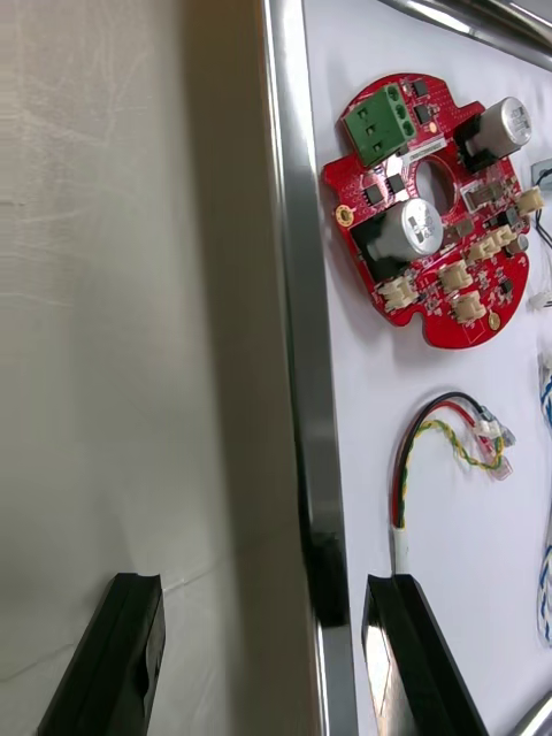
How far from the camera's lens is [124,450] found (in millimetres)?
106

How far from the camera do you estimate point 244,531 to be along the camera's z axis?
4.90 inches

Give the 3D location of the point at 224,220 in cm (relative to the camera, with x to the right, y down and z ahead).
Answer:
(-1.1, -3.8, 11.6)

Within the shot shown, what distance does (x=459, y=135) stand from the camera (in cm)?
15.9

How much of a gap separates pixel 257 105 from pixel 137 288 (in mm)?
60

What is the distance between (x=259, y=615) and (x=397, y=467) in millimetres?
66

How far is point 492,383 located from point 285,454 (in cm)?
10.6

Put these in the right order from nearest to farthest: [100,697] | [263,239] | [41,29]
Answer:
[100,697] < [41,29] < [263,239]

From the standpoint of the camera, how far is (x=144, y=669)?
0.083 m

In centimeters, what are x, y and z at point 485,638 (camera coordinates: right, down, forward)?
(9.7, 11.9, 19.8)

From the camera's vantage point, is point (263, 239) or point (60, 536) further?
point (263, 239)

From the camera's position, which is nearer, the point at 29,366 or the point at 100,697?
the point at 100,697

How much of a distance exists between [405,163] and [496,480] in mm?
135

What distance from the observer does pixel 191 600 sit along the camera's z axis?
0.118m

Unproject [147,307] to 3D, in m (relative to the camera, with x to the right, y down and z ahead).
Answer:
(-0.028, -0.014, 0.107)

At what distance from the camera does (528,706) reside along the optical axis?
22.2cm

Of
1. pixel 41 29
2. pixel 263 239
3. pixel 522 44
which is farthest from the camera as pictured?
pixel 522 44

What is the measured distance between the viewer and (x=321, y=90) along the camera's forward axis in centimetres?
13.1

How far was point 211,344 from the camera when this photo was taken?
11.6 cm

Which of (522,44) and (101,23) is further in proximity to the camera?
(522,44)

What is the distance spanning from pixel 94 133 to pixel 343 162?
2.72 inches

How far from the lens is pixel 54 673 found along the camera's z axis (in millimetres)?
98

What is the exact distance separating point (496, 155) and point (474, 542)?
0.492 ft
